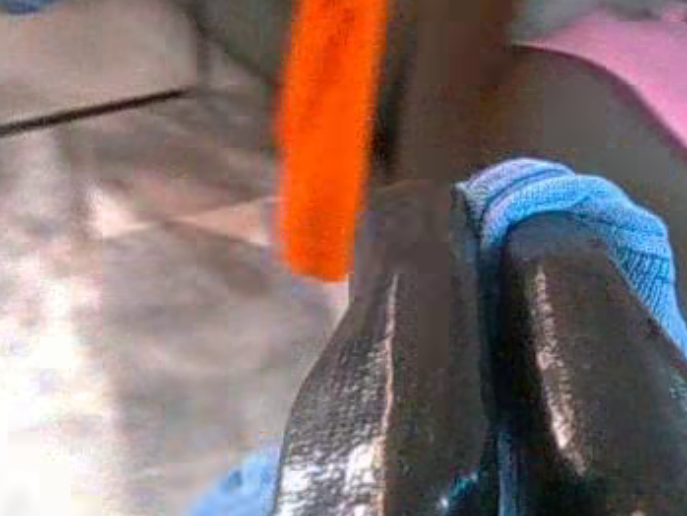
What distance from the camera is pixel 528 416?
0.209 ft

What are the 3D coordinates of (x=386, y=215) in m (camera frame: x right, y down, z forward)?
(0.005, -0.005, 0.085)

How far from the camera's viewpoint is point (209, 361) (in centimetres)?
101.5

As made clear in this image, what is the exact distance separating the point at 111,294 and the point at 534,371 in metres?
1.04

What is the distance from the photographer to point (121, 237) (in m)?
1.12

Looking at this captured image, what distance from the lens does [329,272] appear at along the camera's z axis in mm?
1004

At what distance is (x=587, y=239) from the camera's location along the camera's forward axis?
7.7cm

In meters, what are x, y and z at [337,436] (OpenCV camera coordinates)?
(0.000, 0.013, 0.062)

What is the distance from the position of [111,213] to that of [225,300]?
21.6 cm

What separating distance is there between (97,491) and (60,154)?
541 millimetres

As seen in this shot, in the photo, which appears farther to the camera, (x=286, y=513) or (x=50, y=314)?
(x=50, y=314)

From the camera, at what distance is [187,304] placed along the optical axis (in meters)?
1.07

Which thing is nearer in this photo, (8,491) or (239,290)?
(8,491)

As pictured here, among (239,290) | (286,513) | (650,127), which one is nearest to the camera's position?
(286,513)

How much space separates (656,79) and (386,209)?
89.9 cm

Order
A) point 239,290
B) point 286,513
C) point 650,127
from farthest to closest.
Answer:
point 239,290 > point 650,127 > point 286,513

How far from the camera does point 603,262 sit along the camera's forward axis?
0.07m

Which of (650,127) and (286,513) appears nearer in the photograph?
(286,513)

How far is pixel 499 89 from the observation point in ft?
3.24

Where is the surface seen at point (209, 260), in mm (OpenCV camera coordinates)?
(-182, 1, 1130)

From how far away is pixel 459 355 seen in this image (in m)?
0.07

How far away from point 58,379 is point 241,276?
0.27 meters

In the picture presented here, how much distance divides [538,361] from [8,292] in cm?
104.9
